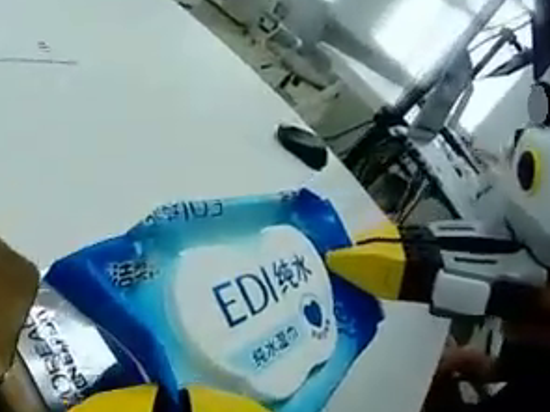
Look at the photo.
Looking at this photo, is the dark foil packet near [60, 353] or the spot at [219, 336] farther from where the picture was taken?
Looks like the dark foil packet near [60, 353].
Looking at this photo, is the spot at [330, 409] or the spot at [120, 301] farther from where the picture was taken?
Looks like the spot at [330, 409].
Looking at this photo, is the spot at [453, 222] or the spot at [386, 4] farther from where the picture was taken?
Looks like the spot at [386, 4].
